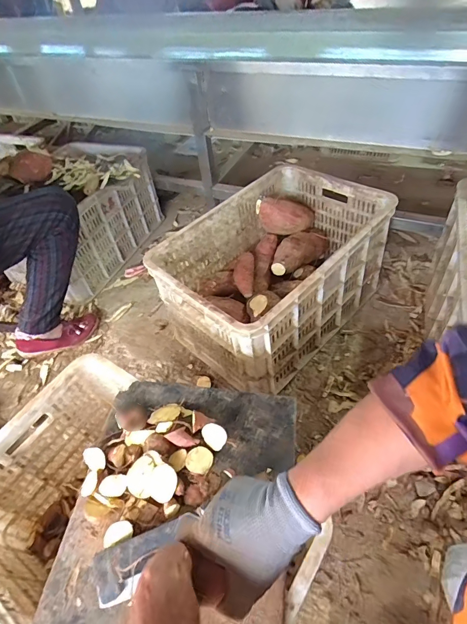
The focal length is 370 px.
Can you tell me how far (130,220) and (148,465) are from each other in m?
0.941

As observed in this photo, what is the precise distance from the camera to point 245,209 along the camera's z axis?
99.8 centimetres

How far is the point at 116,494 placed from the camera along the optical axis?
1.701 ft

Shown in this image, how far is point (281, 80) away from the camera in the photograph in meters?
0.923

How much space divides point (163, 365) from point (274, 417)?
18.79 inches

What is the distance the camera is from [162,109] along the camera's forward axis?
124.8 cm

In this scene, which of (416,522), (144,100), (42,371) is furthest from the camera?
(144,100)

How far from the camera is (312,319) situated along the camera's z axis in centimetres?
83.9

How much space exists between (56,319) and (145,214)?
20.19 inches

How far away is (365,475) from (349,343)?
0.642 m

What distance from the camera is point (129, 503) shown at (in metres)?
0.515

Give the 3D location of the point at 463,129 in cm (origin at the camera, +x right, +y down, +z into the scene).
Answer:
(56.8, -45.0, 91.0)

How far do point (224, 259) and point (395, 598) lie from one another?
0.822 metres

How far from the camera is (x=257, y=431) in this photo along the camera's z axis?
0.570m

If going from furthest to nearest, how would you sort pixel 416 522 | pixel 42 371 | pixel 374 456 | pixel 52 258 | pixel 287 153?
pixel 287 153
pixel 42 371
pixel 52 258
pixel 416 522
pixel 374 456

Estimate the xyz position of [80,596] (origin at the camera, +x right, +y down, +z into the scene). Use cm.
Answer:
(-19.0, 35.3, 45.8)

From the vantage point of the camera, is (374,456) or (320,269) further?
(320,269)

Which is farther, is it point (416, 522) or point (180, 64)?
point (180, 64)

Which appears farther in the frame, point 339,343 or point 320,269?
point 339,343

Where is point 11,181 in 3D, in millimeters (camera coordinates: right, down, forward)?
(-673, -395, 1118)

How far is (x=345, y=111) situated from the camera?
0.947 m

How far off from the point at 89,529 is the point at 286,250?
0.750 m

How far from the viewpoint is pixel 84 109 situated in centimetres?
140.0
